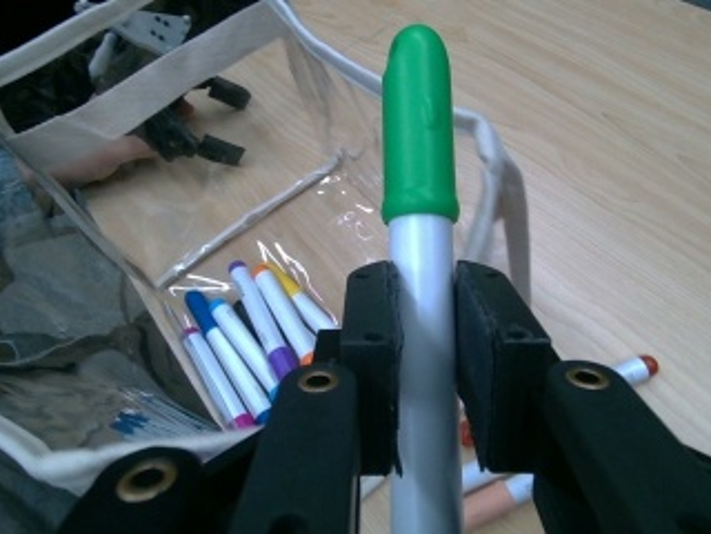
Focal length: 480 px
Where in the image do you see a marker, and how far from the camera (in m)? If something is missing from the image, reply "not visible".
x=421, y=167, 0.11 m
For the log: distance between pixel x=327, y=190 and pixel x=403, y=183 (m)? No need to be exact.
Roughly 0.33 m
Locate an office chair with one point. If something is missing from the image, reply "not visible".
not visible
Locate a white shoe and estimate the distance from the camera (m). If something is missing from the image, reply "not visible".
not visible
Locate any loose markers and estimate the distance from the camera (m). If something is missing from the image, reply "not visible".
x=245, y=334, 0.36 m
what depth is pixel x=258, y=208 at
[m] No need to be exact.
Roughly 0.43 m
